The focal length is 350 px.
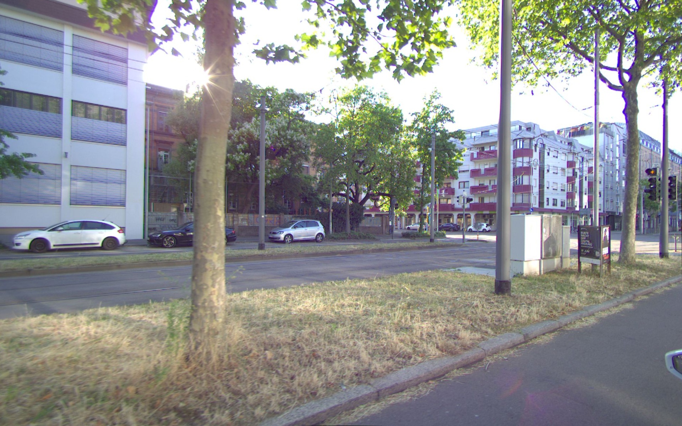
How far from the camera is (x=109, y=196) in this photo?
21.8 metres

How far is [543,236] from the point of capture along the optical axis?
919 cm

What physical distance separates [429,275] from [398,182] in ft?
97.0

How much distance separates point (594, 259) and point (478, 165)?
55.5 m

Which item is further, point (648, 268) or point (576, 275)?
point (648, 268)

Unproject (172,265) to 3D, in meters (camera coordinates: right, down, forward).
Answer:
(-5.38, 1.49, 10.97)

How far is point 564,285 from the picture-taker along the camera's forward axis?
23.1ft

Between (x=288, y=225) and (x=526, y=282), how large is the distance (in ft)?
58.7

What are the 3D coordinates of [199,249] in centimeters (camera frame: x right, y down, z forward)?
(-119, 27, 288)

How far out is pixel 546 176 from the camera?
60.9 metres

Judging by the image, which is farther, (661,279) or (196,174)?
(661,279)

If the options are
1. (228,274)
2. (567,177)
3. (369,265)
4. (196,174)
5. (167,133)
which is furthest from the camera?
(567,177)

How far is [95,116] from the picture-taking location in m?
21.7

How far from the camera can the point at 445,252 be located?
15.7 meters

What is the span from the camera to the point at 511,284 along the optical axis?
725 cm

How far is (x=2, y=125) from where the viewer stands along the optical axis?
18.8 m

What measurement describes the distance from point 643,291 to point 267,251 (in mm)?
11101

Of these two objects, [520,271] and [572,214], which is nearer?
[520,271]

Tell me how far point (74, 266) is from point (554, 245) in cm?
1331

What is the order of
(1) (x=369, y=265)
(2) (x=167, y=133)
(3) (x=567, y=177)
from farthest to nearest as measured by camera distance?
(3) (x=567, y=177) → (2) (x=167, y=133) → (1) (x=369, y=265)

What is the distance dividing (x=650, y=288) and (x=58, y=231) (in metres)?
21.4

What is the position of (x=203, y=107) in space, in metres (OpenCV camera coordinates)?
(-1.11, -0.83, 2.78)

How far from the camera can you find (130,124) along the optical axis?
879 inches
